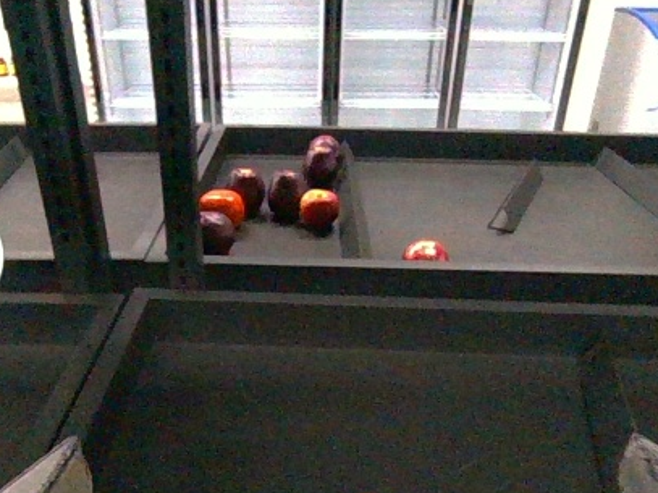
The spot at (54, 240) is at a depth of 83.8 cm.
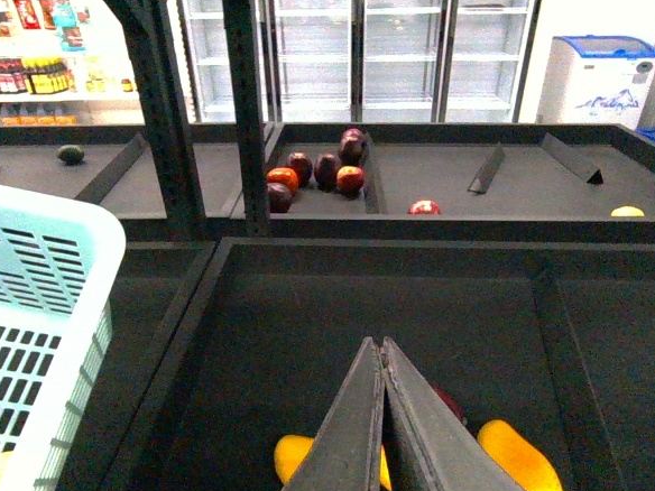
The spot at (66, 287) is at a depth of 38.1 cm.
